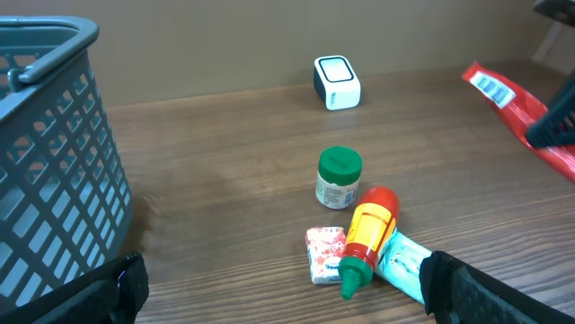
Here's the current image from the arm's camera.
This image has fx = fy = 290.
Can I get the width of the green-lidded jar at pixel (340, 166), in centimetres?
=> 6.4
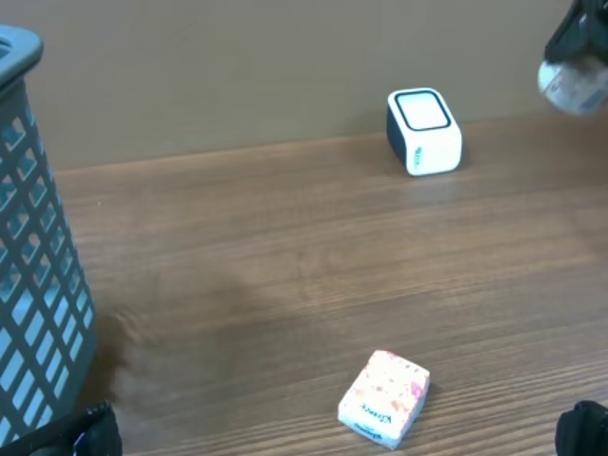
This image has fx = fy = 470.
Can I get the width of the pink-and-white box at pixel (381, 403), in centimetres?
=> 6.0
